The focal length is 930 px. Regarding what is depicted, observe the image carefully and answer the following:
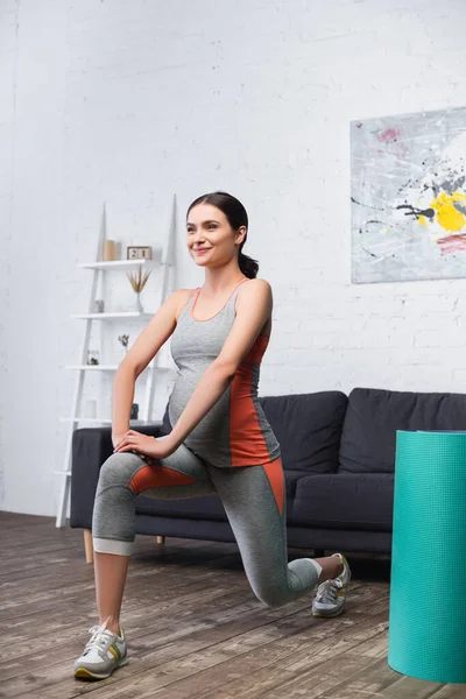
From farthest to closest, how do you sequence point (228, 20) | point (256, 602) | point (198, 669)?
point (228, 20) > point (256, 602) > point (198, 669)

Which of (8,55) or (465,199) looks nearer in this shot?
(465,199)

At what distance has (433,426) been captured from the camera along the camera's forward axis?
4172 mm

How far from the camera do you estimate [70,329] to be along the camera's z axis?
586cm

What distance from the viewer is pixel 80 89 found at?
5.90 metres

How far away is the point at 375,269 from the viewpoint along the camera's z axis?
480 centimetres

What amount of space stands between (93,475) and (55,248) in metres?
2.11

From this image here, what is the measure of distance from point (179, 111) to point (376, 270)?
1623 millimetres

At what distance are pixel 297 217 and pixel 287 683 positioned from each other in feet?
10.3

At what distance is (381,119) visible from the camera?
4816mm

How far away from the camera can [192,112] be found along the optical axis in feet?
17.9

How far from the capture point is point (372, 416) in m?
4.34

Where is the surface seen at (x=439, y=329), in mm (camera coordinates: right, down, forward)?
(1031, -102, 4645)

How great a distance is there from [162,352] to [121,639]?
3.14 m

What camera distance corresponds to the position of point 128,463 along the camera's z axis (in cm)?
246

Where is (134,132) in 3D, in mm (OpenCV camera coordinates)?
(-601, -1326, 5684)

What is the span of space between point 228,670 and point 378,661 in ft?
1.38

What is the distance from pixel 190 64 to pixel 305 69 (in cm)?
78

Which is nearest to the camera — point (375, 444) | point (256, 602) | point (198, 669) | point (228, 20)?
point (198, 669)

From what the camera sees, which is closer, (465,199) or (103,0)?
(465,199)

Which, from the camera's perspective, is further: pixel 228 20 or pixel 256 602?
pixel 228 20

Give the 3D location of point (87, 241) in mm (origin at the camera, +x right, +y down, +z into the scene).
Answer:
(-906, -673, 5816)

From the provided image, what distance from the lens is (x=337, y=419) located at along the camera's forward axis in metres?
4.48
